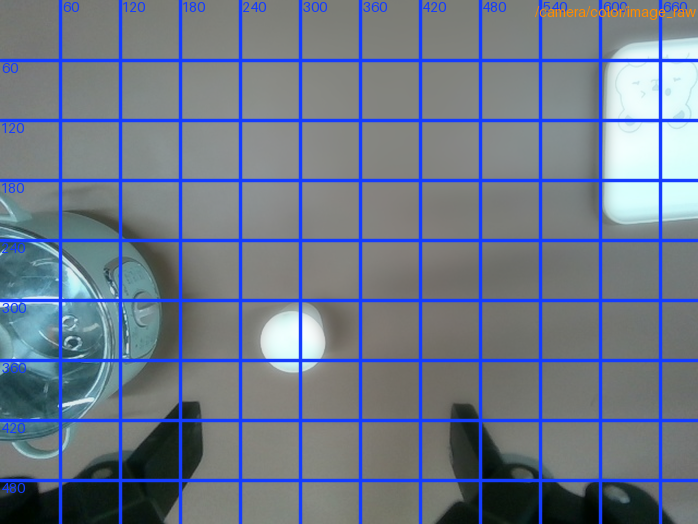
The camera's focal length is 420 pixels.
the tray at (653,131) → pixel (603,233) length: 14.0cm
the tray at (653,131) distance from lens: 54.0cm
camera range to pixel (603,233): 56.6cm
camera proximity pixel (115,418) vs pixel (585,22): pixel (585,22)
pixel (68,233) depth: 45.9cm
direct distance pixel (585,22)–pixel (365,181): 33.3cm
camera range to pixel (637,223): 55.9cm
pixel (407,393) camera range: 60.6cm
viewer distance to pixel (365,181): 55.1cm
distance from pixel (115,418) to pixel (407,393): 42.6cm
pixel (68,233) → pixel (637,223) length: 69.9cm
